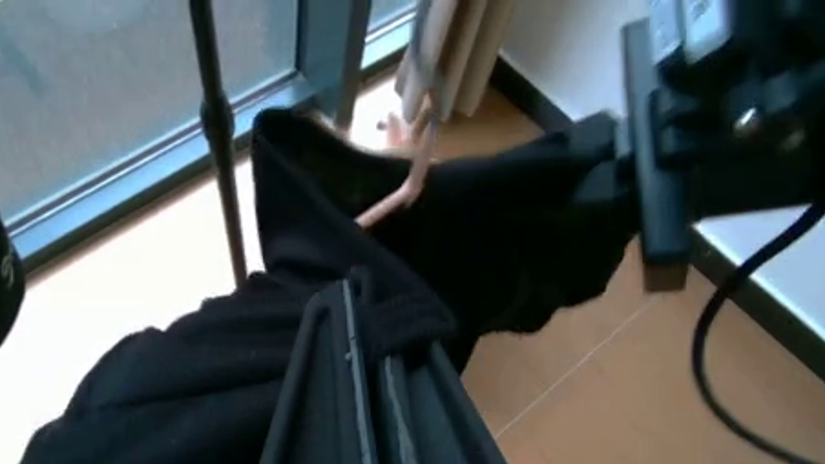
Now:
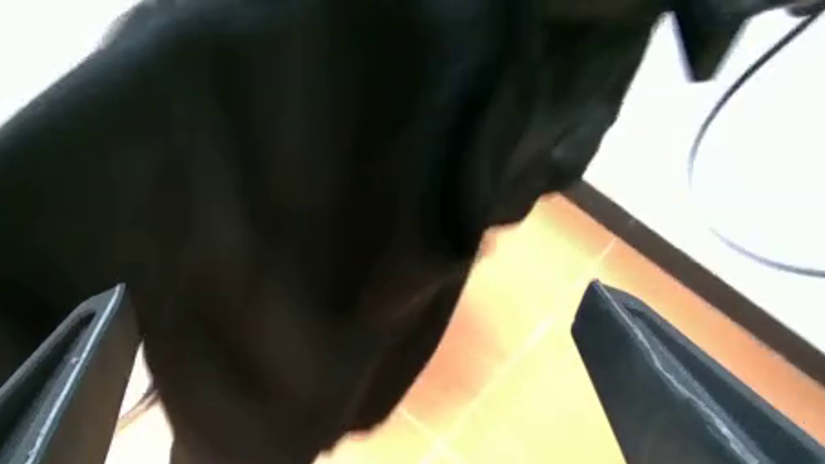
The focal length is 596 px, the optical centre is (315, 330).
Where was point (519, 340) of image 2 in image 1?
[565, 364]
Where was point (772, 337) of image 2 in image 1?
out of view
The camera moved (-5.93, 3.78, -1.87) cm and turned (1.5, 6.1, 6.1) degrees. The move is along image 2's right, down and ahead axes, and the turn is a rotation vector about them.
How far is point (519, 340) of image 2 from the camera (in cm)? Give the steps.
In image 1: (565, 364)
Lens distortion: small
Without the rotation = (565, 364) rotated by (-1.5, -6.1, -6.1) degrees = (497, 356)
Parallax in x = 497 - 519 = -22 px
Pixels from centre = 497 - 315 = 182 px
Depth = (focal length · move right - pixels from centre · move ahead) / parallax = (596 · (-5.93) - 182 · (-1.87)) / (-22) = (-3534.28 - (-340.34)) / (-22) = -3193.94 / (-22) = 145.2 cm
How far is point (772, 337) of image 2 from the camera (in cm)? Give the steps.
In image 1: out of view, so can't triangulate
Estimated depth ≈ 147.5 cm
